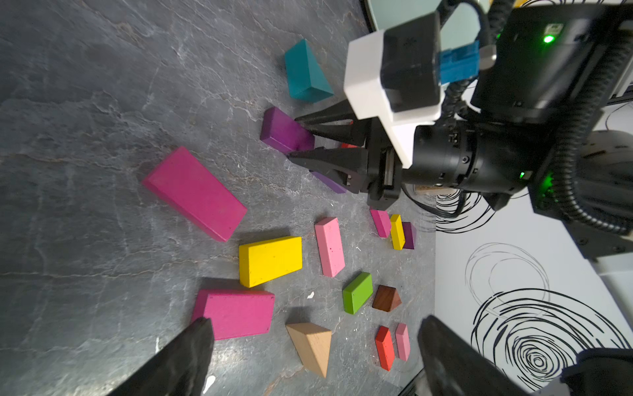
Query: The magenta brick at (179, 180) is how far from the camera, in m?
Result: 0.135
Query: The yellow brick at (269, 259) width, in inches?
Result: 1.2
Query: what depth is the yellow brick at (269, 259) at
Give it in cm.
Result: 18.6
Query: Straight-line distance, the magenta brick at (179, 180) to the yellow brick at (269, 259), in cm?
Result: 8.9
